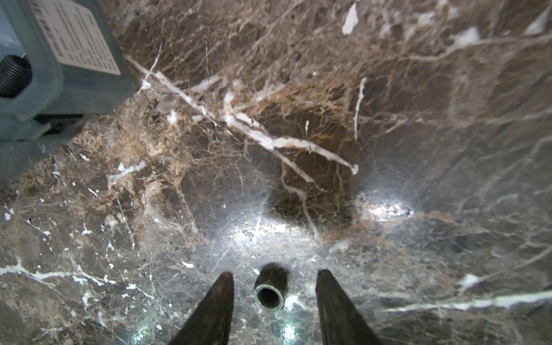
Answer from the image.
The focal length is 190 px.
Question: Suppose the robot is aiming for the loose black nut at (x=270, y=289) but is positioned above the white label at (x=86, y=39) by mistake. To fix this, should it move left or right?
Answer: right

Question: If the arm on the image's left takes whichever of the two is further left, which does it take, the loose black nut at (x=270, y=289) or the white label at (x=86, y=39)?
Answer: the white label

